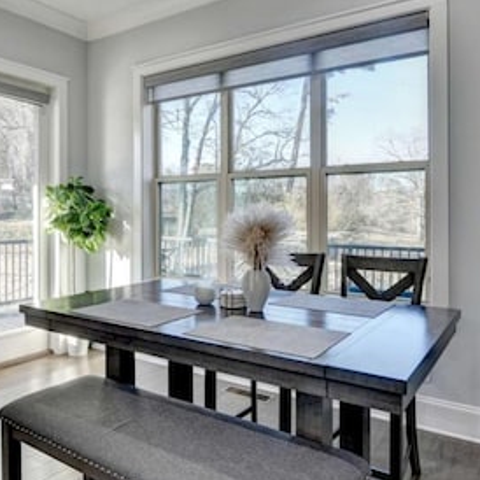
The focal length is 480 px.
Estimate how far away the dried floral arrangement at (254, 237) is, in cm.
205.1
